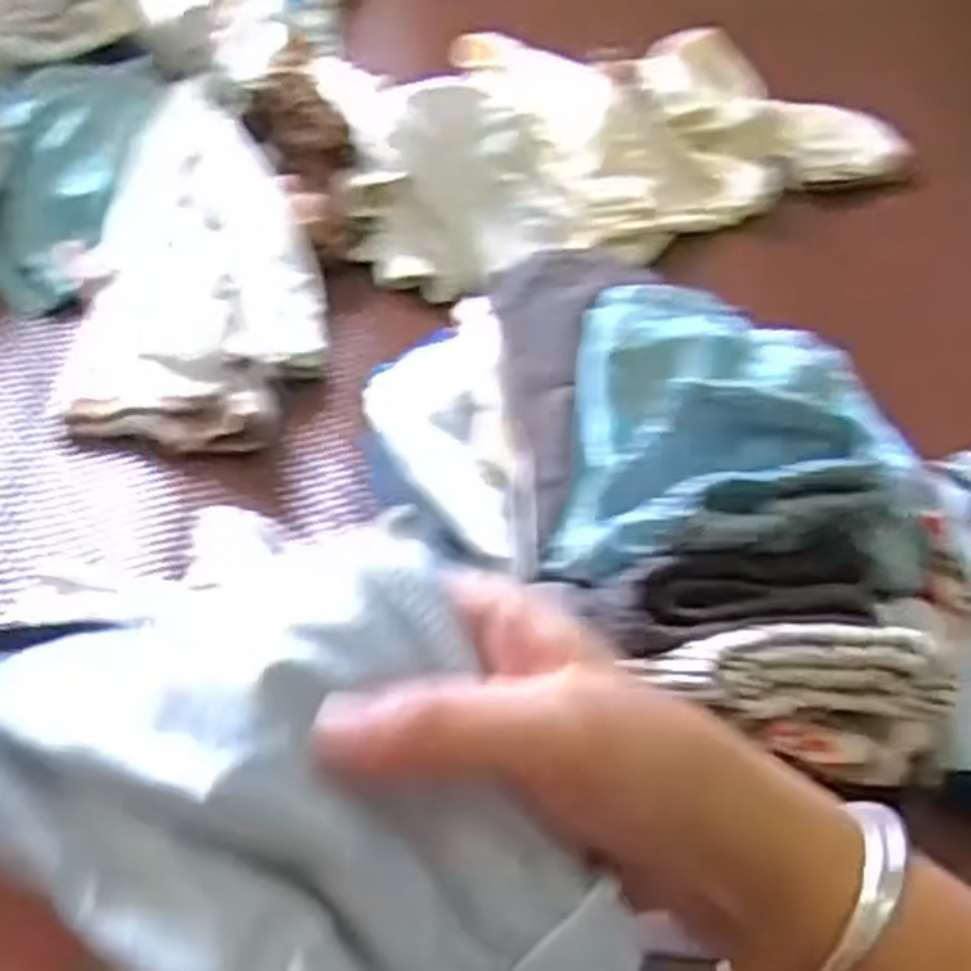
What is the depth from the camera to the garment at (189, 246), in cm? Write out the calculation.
Edge pixels: (189, 82), (189, 453)
Real size parallel to the image plane ≈ 23.1 cm
Apparent size = 453 - 82 = 371 px
Focal length ≈ 1080 px
Distance from the camera = focal length · real size / apparent size = 1080 · 23.1 / 371 = 67.2 cm
